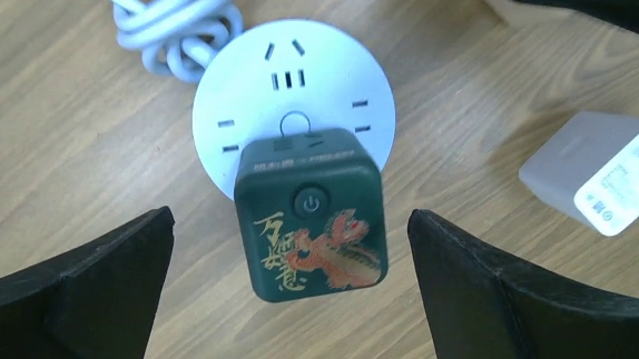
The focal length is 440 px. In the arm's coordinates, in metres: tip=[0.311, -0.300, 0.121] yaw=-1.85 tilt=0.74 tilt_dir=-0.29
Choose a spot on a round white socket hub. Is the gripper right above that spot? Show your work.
Round white socket hub: pixel (291, 77)
Spot straight below the gripper: (292, 209)
Gap right in the image ≈ -0.001 m
Gap up in the image ≈ 0.051 m
Image right, in the arm's axes = (cos(yaw), sin(yaw)) = (cos(-1.85), sin(-1.85)) = (-0.276, -0.961)
Image up, in the arm's axes = (-sin(yaw), cos(yaw)) = (0.961, -0.276)
Move = gap right · image right + gap up · image up = -0.001 · (-0.276, -0.961) + 0.051 · (0.961, -0.276) = (0.049, -0.013) m
New position = tip + move = (0.311, -0.300) + (0.049, -0.013) = (0.360, -0.313) m
Distance to move = √(0.049² + (-0.013)²) = 0.051 m
Lined up (within 0.02 m)? 0.051 ≥ 0.02, so no
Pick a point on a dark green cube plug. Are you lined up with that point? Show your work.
Dark green cube plug: pixel (308, 199)
Spot straight below the gripper: (292, 209)
Gap right in the image ≈ 0.006 m
Gap up in the image ≈ 0.003 m
Image right, in the arm's axes = (cos(yaw), sin(yaw)) = (cos(-1.85), sin(-1.85)) = (-0.276, -0.961)
Image up, in the arm's axes = (-sin(yaw), cos(yaw)) = (0.961, -0.276)
Move = gap right · image right + gap up · image up = 0.006 · (-0.276, -0.961) + 0.003 · (0.961, -0.276) = (0.001, -0.007) m
New position = tip + move = (0.311, -0.300) + (0.001, -0.007) = (0.312, -0.307) m
Distance to move = √(0.001² + (-0.007)²) = 0.007 m
Lined up (within 0.02 m)? 0.007 < 0.02, so yes
